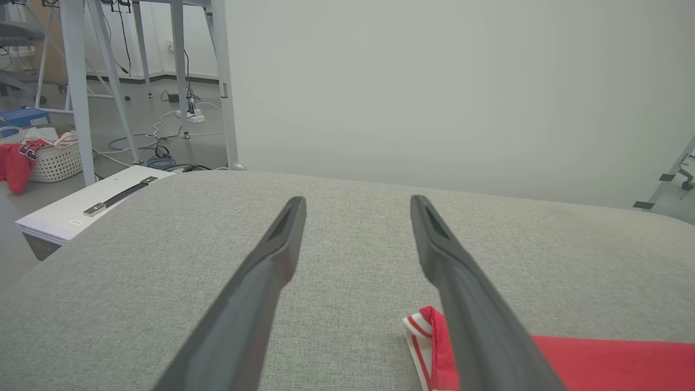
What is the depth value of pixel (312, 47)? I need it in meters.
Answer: 0.581 meters or so.
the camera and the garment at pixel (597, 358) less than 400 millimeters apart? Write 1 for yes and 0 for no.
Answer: 1
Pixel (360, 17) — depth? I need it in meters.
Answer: Pixel (360, 17) sits about 0.546 meters away.
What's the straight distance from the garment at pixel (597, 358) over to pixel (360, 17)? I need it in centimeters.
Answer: Straight line: 62.8 centimeters.
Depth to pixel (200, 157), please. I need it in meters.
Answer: Approximately 1.307 meters.
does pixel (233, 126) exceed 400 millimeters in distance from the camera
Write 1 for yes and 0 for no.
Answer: 1
